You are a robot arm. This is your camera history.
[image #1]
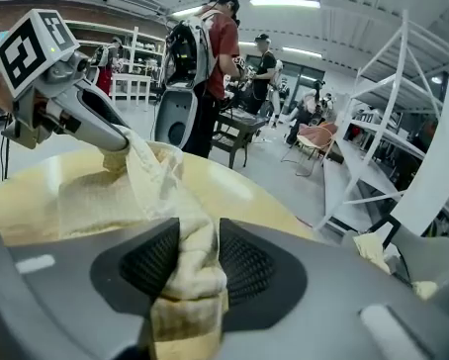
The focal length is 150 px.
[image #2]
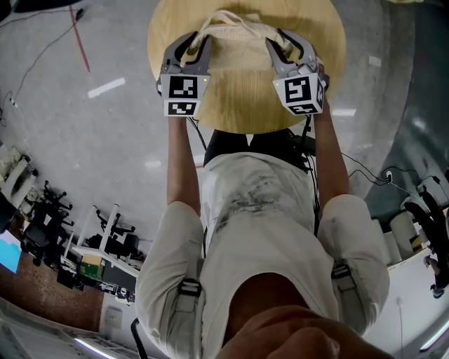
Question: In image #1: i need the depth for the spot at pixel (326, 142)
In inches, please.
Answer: About 102.0in.

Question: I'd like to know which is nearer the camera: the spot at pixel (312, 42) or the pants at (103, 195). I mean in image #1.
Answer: The pants at (103, 195).

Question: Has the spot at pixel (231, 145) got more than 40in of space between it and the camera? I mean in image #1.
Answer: Yes.

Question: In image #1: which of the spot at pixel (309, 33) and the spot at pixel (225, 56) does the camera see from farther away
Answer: The spot at pixel (309, 33).

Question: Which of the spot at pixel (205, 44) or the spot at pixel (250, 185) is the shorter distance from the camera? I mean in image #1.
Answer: The spot at pixel (250, 185).

